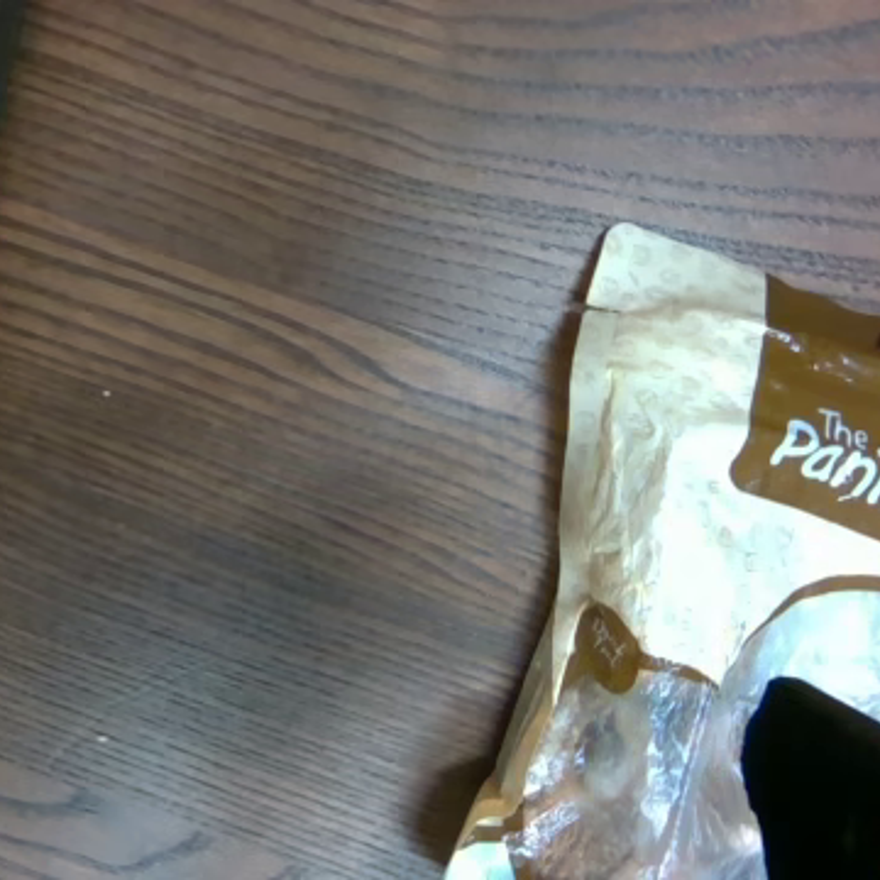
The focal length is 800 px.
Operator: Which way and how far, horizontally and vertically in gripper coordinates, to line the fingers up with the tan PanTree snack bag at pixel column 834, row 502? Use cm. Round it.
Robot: 13 centimeters right and 3 centimeters down
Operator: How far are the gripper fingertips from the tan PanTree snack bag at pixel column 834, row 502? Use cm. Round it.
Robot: 16 centimeters
